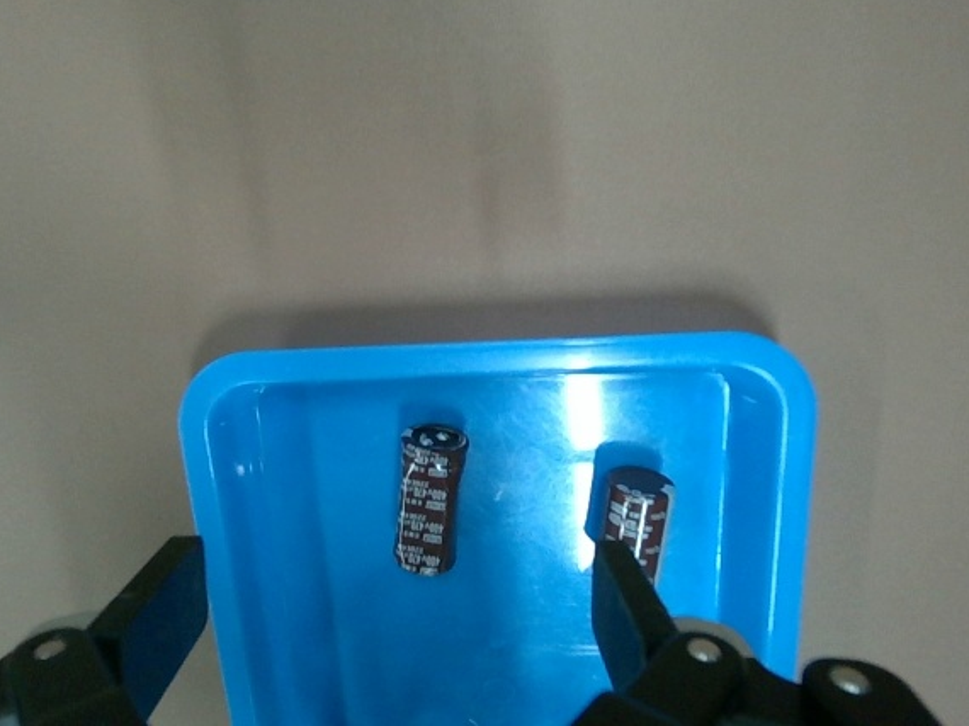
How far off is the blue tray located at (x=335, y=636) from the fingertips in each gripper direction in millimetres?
44 mm to the left, 112 mm down, 162 mm forward
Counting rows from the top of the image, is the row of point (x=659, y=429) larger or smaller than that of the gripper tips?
smaller
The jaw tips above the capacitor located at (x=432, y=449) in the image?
no
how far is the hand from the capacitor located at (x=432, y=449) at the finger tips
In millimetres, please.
112 mm
